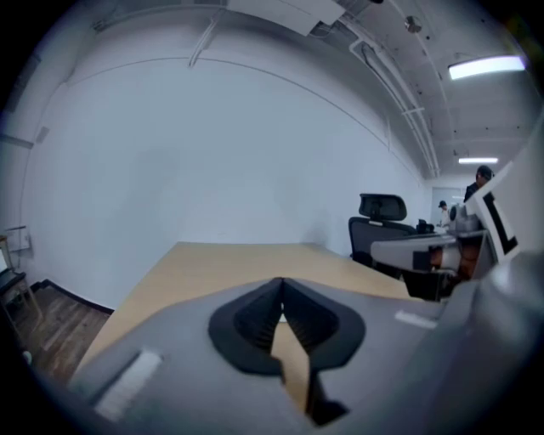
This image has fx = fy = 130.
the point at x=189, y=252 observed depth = 21 inches.
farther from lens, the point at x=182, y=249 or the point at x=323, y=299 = The point at x=182, y=249.
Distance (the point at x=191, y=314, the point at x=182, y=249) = 26 inches.
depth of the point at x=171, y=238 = 23 inches.
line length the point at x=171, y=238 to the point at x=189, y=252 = 7 inches.
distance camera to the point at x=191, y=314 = 2 inches.
